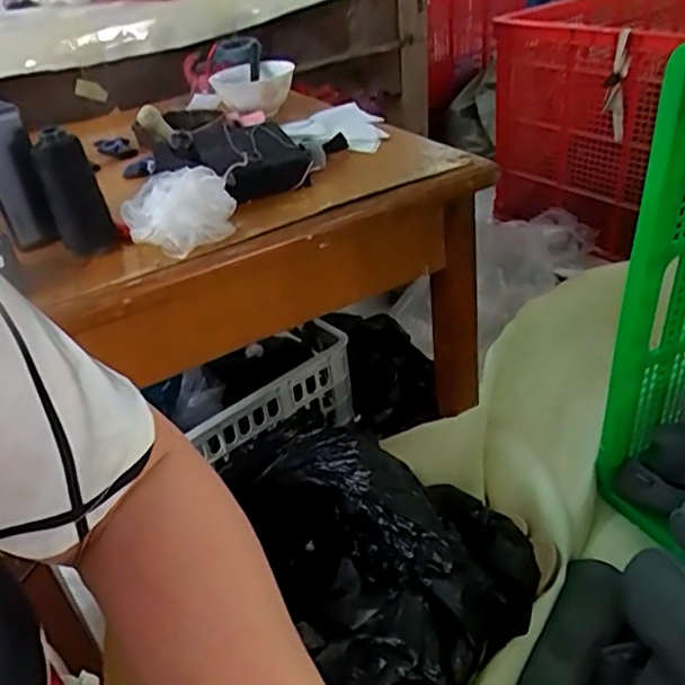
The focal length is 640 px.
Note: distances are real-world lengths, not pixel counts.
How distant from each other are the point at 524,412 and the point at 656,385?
0.34 m

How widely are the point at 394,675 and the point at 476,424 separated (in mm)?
365

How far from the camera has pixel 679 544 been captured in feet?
2.87

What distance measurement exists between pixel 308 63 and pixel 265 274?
964 millimetres

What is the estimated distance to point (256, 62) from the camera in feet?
3.21

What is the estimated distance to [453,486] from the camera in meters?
0.84

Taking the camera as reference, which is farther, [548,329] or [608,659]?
[548,329]

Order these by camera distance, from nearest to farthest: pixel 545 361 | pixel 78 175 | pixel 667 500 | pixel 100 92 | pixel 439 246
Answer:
pixel 78 175, pixel 439 246, pixel 667 500, pixel 100 92, pixel 545 361

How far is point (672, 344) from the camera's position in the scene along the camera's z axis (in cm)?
88.3

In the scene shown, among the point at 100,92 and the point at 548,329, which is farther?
the point at 548,329

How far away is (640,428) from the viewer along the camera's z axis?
3.238 feet

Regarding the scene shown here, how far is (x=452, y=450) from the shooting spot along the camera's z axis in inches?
33.90

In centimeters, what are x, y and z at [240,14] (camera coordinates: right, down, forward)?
(-19.4, -62.6, 122.4)

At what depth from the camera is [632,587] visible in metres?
0.81

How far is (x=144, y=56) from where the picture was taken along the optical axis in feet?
3.65

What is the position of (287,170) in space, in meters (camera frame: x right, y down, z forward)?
(-0.057, -0.178, 0.666)

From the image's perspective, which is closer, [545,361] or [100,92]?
[100,92]

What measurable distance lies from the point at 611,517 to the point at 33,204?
2.935 feet

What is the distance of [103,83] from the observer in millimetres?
1123

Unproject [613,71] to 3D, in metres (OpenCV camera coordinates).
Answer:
(0.617, -0.617, 1.462)

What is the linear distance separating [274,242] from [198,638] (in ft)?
1.28

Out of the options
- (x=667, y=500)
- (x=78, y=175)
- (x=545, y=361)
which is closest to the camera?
(x=78, y=175)

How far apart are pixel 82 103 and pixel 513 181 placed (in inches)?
46.92
